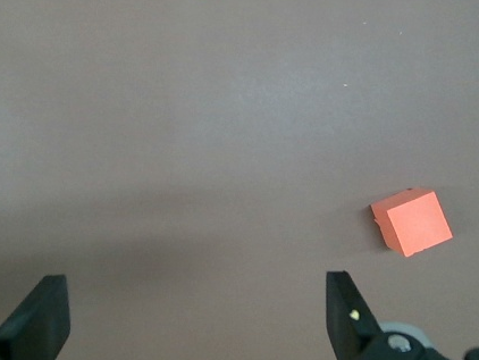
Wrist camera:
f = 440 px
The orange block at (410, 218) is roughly 76 millimetres across.
